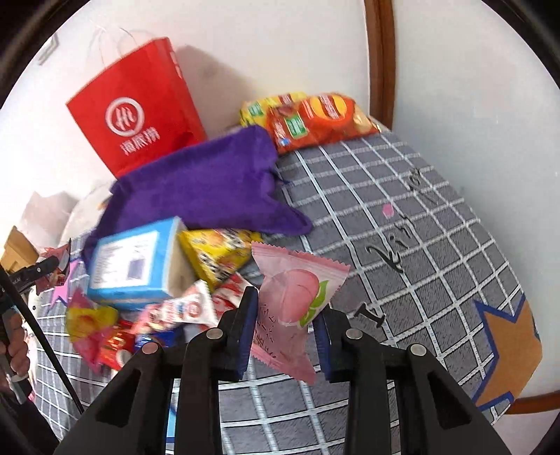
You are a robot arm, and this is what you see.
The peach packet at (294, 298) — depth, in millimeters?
Approximately 99 mm

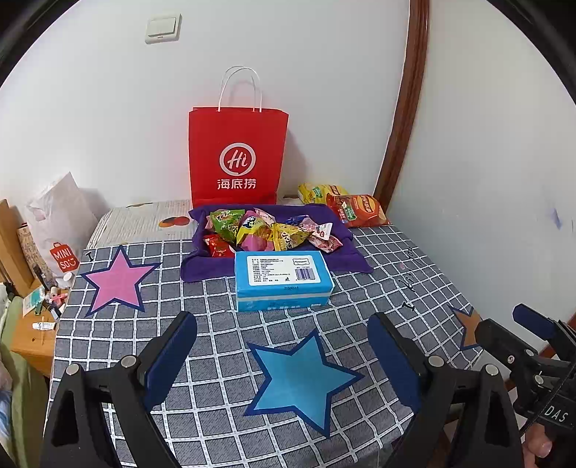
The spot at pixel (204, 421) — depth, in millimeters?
Approximately 191 mm

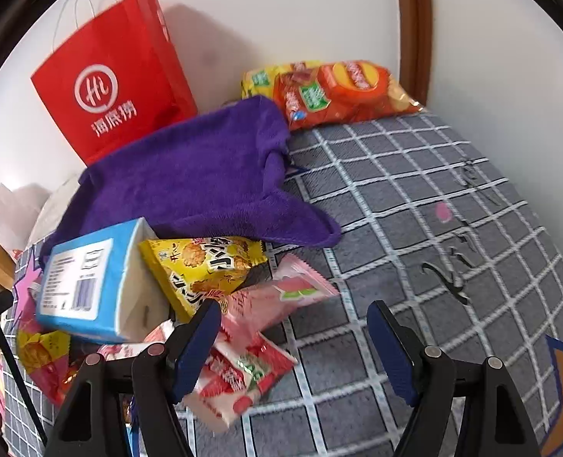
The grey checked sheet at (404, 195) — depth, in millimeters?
Approximately 195 mm

